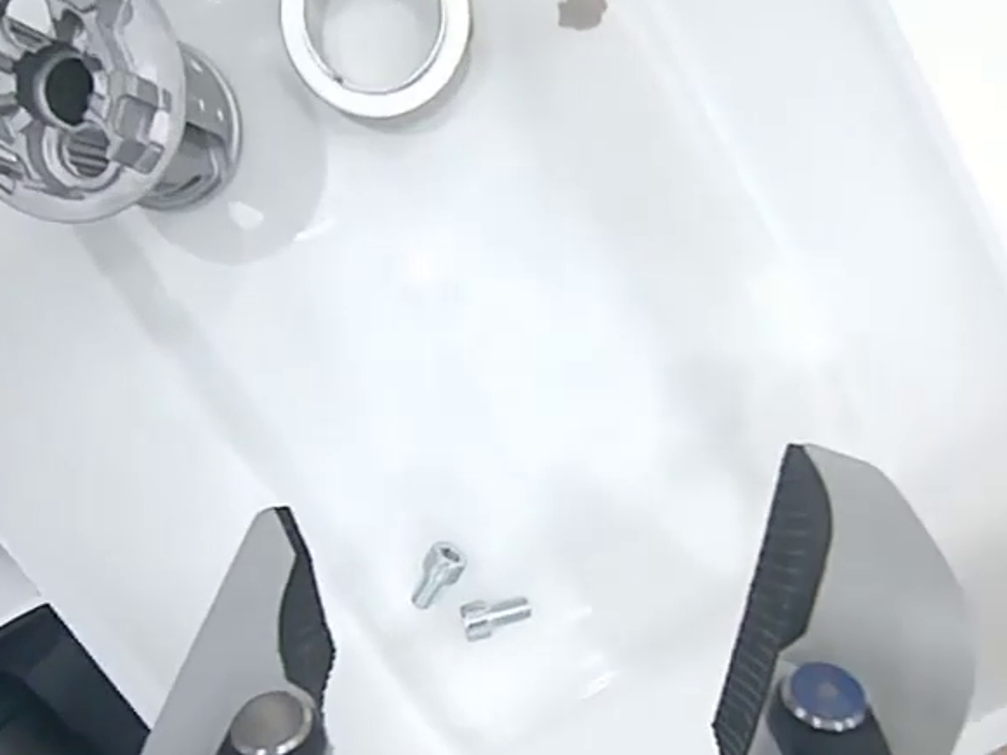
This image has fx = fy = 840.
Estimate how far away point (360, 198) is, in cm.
23.8
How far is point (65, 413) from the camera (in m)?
0.249
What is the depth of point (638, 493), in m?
0.256
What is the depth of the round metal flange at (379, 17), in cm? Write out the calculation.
Real size ≈ 4.9 cm
Endpoints: (282, 17), (471, 17)
Apparent size = 471 − 282 = 189 px
Distance from the camera = focal length × real size / apparent size = 840 × 4.9 / 189 = 21.8 cm
